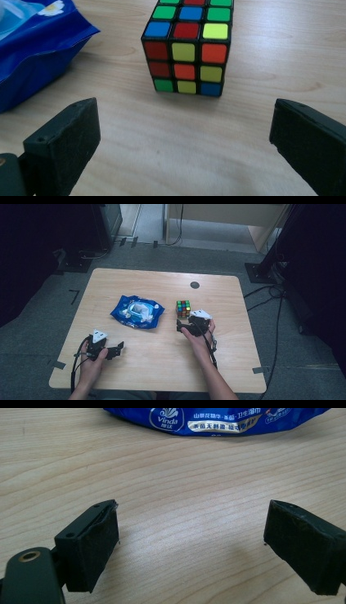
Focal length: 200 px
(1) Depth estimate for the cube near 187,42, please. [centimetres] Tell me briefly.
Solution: Approximately 12.1 cm.
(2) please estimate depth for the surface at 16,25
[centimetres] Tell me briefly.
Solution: 17.3 cm, roughly.
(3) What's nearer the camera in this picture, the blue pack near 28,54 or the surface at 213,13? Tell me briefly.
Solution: It's the surface at 213,13.
